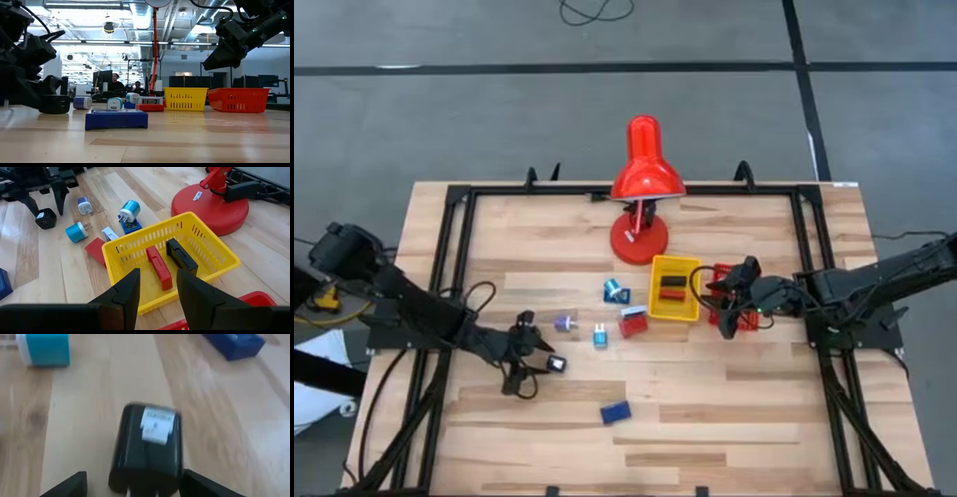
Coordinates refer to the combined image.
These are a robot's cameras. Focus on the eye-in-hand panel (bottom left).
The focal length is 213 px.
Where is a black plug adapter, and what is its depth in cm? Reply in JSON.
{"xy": [146, 457], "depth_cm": 9.3}
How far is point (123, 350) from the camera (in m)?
0.19
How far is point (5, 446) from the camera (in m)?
0.13
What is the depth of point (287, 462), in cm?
14.1
